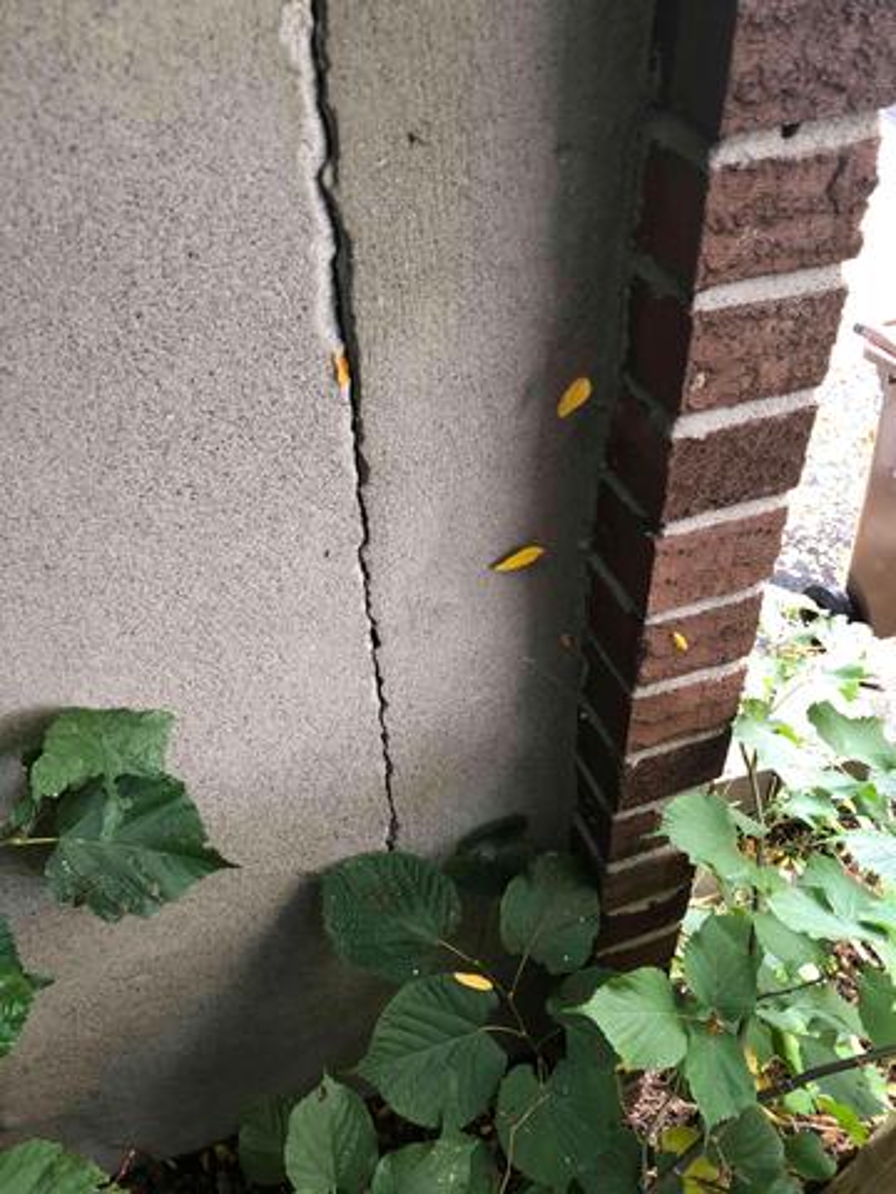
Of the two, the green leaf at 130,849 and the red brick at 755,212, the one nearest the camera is the red brick.
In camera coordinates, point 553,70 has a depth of 30.5 inches.
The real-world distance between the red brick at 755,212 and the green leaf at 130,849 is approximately 20.8 inches.
